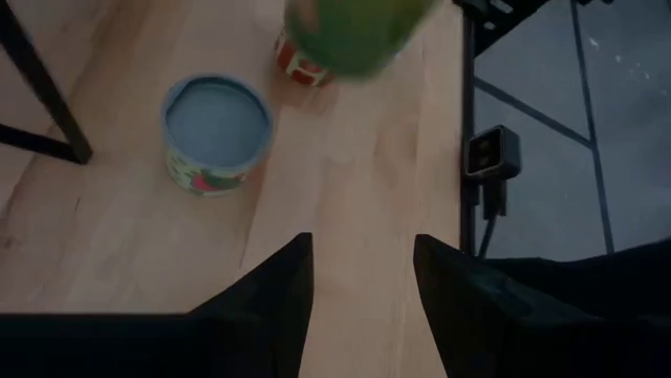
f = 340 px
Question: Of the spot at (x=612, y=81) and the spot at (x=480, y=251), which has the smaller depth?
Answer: the spot at (x=480, y=251)

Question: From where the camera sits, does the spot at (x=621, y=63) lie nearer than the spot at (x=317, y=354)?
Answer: no

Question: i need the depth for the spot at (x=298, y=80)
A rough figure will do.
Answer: 30 centimetres

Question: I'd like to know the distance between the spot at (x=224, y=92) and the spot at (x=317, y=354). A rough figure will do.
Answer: 19 centimetres

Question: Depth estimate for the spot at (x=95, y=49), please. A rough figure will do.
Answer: 24 centimetres

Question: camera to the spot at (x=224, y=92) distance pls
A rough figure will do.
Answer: 21 centimetres

